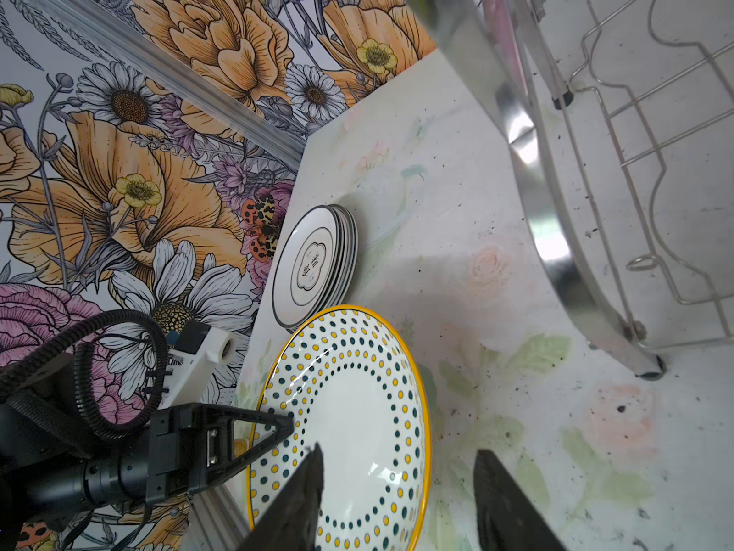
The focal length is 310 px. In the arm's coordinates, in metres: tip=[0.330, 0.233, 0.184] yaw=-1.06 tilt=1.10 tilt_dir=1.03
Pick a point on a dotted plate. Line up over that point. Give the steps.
Dotted plate: at (344, 381)
Going straight down, the gripper lands at: (573, 449)
Error right in the image ~ -0.163 m
Error up in the image ~ 0.052 m
Image right, in the arm's axes = (cos(yaw), sin(yaw)) = (cos(-1.06), sin(-1.06)) = (0.489, -0.872)
Image up, in the arm's axes = (-sin(yaw), cos(yaw)) = (0.872, 0.489)
Move = error right * image right + error up * image up = -0.163 * (0.489, -0.872) + 0.052 * (0.872, 0.489) = (-0.034, 0.168) m
Target = tip + move = (0.330, 0.233) + (-0.034, 0.168) = (0.296, 0.401) m
Length of the move = sqrt((-0.034)**2 + 0.168**2) = 0.171 m
Lined up before moving (within 0.02 m)? 0.171 >= 0.02, so no
